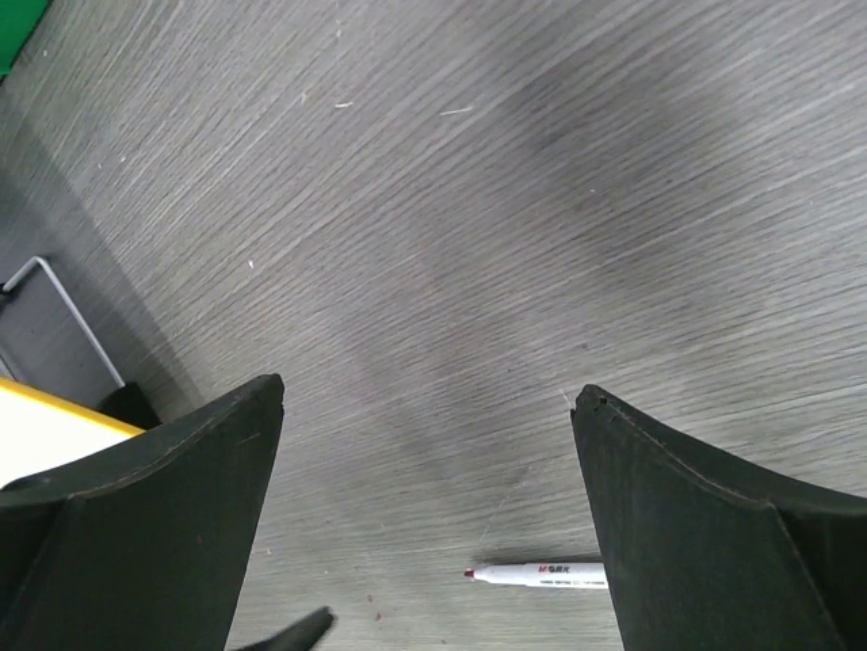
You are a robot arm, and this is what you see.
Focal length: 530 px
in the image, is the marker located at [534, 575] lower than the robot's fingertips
yes
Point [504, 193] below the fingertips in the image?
no
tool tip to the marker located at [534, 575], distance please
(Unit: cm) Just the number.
14.7
